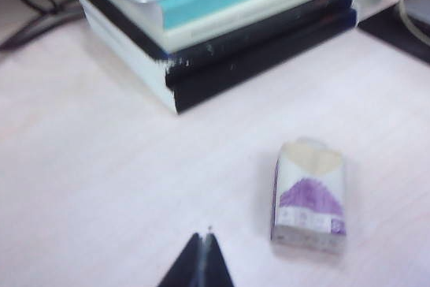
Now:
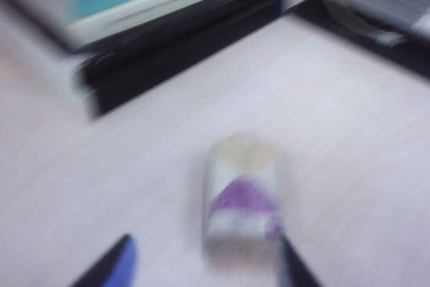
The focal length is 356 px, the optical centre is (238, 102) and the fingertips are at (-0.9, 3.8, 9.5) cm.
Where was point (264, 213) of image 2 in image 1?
[329, 213]
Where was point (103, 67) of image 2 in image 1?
[191, 68]
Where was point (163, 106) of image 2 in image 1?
[238, 106]
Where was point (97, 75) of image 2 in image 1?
[184, 75]
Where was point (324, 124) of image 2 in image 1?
[391, 137]
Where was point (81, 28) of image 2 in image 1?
[174, 35]
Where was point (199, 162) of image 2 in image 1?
[270, 160]
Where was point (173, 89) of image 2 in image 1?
[248, 92]
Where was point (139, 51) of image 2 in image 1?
[221, 57]
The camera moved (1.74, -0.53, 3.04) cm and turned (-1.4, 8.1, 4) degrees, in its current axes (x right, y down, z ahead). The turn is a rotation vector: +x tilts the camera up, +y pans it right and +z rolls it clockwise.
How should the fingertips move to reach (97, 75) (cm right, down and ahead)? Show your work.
Same point in image 1: (184, 75)
Lens distortion: small
Without the rotation = (184, 75) rotated by (1.4, -8.1, -4) degrees = (129, 71)
Parallax in x = 129 − 97 = 32 px
Pixels from centre = 129 − 238 = -109 px
Depth = (focal length × move right − pixels from centre × move ahead) / parallax = (356 × 1.74 − (-109) × 3.04) / 32 = (619.44 − (-331.36)) / 32 = 950.8 / 32 = 29.7 cm
Right of the camera = (x − centre x) × depth / focal length = (97 − 238) × 29.7 / 356 = -11.8 cm
Down from the camera = (y − centre y) × depth / focal length = (75 − 102) × 29.7 / 356 = -2.3 cm
From the fingertips = (right, down, depth) − fingertips = (-11.8, -2.3, 29.7) − (-0.9, 3.8, 9.5) = (-10.9, -6.1, 20.2) cm
Between the fingers? no
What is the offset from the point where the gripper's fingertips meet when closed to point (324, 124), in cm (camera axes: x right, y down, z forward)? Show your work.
Same point in image 1: (391, 137)
Lens distortion: small, but the shift is too small to rely on once the turn is undone
Estimated depth ≈ 33.3 cm
Right of the camera = (x − centre x) × depth / focal length = (324 − 238) × 33.3 / 356 = 8.0 cm
Down from the camera = (y − centre y) × depth / focal length = (124 − 102) × 33.3 / 356 = 2.1 cm
From the fingertips = (right, down, depth) − fingertips = (8.0, 2.1, 33.3) − (-0.9, 3.8, 9.5) = (8.9, -1.7, 23.8) cm
Between the fingers? no
